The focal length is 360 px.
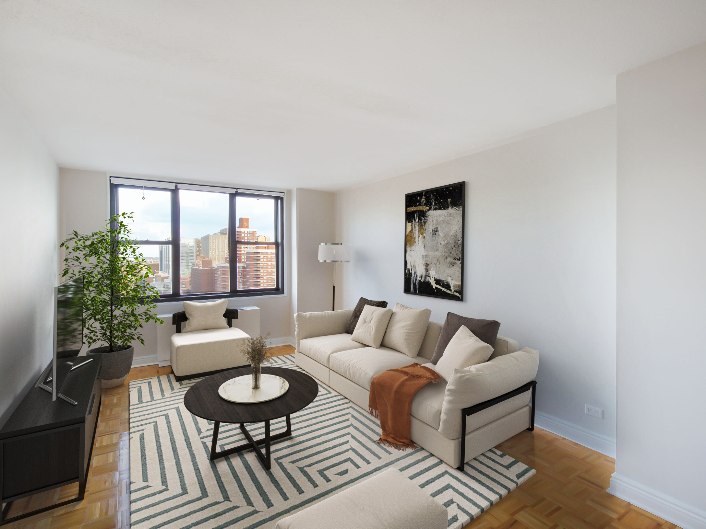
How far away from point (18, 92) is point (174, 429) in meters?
2.74

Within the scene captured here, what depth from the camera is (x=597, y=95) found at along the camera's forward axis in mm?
2525

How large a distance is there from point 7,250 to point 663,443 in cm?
428

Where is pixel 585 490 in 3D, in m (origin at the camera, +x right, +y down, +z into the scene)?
(1.47, 1.43, 2.30)

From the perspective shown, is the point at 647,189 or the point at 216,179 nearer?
the point at 647,189

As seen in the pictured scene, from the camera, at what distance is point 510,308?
3.41 metres

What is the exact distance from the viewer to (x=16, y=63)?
2.01 m

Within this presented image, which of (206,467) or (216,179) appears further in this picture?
(216,179)

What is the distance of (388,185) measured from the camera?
193 inches

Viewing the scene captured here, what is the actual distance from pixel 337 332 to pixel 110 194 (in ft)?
11.5

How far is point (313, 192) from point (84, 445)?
14.8ft

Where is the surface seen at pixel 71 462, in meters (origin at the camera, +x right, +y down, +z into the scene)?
(-1.66, 1.17, 2.07)

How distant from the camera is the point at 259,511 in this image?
6.75ft

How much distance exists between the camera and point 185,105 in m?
2.61

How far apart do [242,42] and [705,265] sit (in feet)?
8.87

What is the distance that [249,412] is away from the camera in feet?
7.92

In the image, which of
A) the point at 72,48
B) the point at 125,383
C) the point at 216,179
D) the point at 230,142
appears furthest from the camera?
the point at 216,179

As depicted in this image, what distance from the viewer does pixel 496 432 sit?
2.72 metres

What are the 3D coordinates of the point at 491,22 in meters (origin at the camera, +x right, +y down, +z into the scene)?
(0.66, -1.15, 1.71)

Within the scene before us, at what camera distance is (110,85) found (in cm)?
228

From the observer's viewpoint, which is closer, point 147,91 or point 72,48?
point 72,48

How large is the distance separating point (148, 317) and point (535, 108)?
15.3 feet

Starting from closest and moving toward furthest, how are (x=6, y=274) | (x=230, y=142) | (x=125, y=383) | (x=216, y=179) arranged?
(x=6, y=274) → (x=230, y=142) → (x=125, y=383) → (x=216, y=179)
